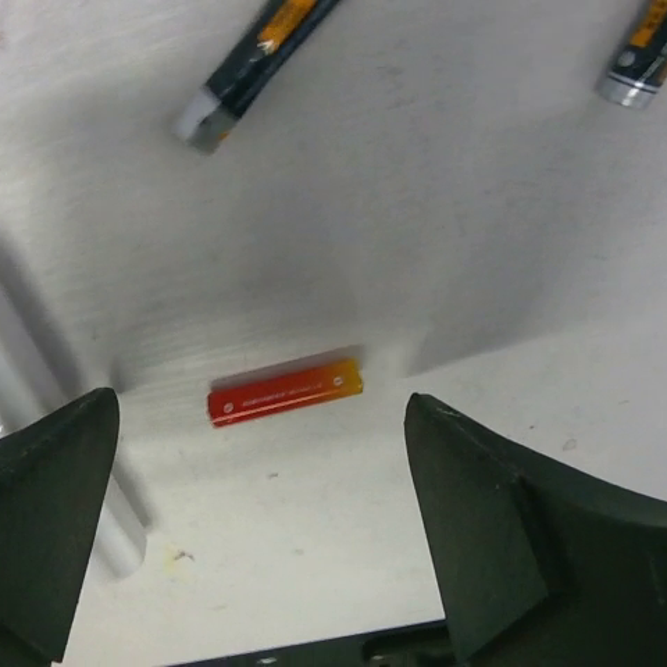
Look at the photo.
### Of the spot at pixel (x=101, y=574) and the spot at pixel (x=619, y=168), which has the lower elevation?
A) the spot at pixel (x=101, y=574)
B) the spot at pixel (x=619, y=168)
B

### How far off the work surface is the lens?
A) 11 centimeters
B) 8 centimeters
A

